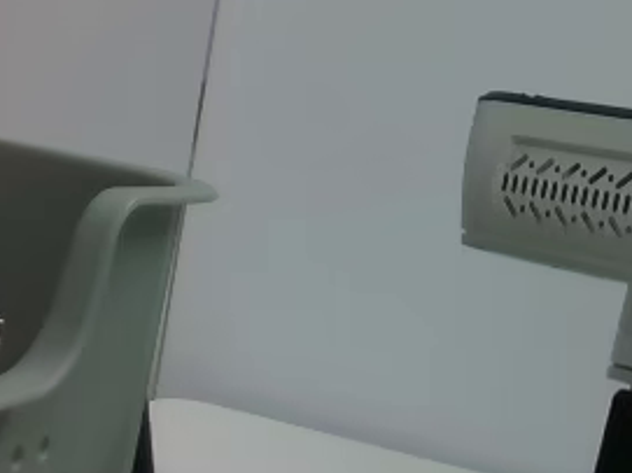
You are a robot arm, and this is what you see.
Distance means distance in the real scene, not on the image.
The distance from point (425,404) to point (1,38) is 14 in.
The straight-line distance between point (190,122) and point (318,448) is 9 in.
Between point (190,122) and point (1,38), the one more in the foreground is point (1,38).
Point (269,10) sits 37 in from the camera.
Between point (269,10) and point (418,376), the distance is 10 in.
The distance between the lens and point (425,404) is 36 in.
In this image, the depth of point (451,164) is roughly 35 in.
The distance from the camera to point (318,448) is 34 in.
